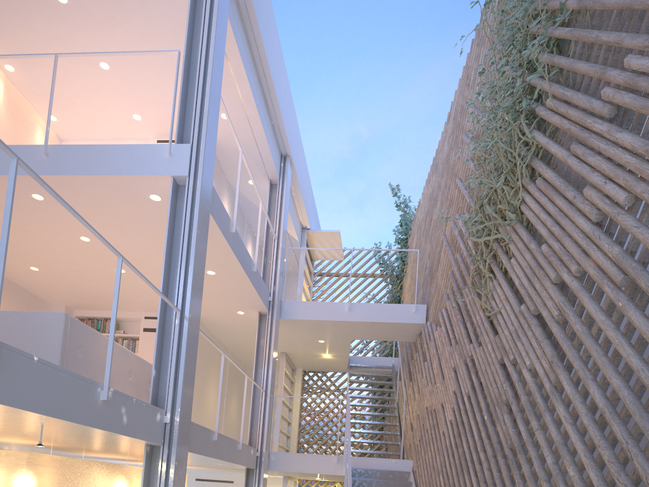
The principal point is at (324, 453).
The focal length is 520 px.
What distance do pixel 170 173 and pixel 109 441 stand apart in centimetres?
135

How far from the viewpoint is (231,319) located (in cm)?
468

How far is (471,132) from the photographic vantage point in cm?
277

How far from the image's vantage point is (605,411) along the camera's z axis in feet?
4.53

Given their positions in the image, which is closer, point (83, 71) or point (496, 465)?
point (496, 465)

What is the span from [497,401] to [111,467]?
257 centimetres

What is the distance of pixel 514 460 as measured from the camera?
2053 millimetres

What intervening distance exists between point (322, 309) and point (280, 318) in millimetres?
378

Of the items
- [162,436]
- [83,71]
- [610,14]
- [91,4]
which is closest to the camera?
[610,14]

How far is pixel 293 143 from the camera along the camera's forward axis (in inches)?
178

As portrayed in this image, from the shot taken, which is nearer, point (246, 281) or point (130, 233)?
point (130, 233)

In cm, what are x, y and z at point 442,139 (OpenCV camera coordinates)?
(98, -261, 434)

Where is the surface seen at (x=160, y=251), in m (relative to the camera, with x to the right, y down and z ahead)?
(-1.07, -1.32, 3.40)

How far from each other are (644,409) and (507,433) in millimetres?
887

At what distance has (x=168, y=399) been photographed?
246cm

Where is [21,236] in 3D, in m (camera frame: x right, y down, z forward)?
(-1.94, -1.38, 3.33)

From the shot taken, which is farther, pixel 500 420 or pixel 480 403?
pixel 480 403

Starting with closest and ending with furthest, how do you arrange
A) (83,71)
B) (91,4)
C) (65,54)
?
(65,54), (91,4), (83,71)

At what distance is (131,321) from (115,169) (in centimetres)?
230

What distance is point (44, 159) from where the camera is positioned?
2646mm

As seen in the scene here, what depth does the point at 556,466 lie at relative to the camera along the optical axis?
1673 mm

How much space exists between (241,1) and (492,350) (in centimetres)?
266

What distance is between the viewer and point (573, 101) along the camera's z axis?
1712 millimetres
